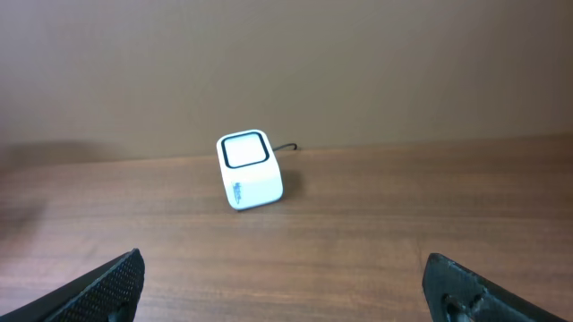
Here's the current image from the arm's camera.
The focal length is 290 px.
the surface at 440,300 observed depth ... 8.5 cm.
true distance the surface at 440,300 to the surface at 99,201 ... 61.9 cm.
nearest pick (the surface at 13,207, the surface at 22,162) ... The surface at 13,207.
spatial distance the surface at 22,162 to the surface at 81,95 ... 32.9 cm.
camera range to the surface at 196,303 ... 31.4 cm.
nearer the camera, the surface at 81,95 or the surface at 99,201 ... The surface at 99,201.
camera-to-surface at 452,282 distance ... 7.9 cm.
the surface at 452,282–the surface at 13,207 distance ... 78.4 cm.
